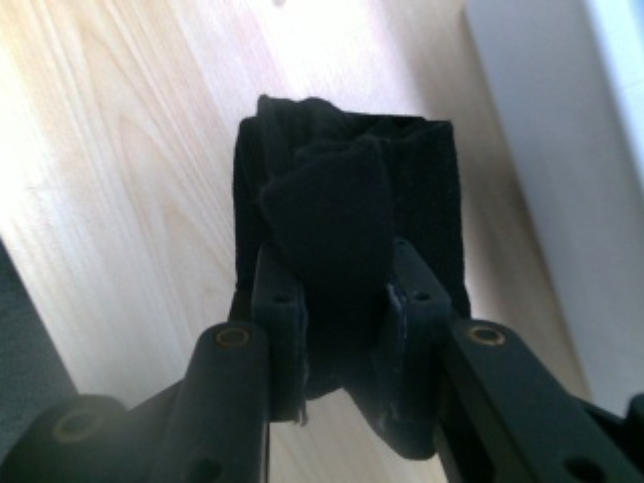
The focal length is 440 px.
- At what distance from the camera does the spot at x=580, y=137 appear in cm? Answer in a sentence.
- Judging by eye, the spot at x=580, y=137 is 13.9 centimetres from the camera.
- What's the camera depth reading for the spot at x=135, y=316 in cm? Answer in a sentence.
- Judging by eye, the spot at x=135, y=316 is 18.6 centimetres from the camera.
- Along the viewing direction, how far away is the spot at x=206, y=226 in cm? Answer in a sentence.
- The spot at x=206, y=226 lies at roughly 18.5 centimetres from the camera.
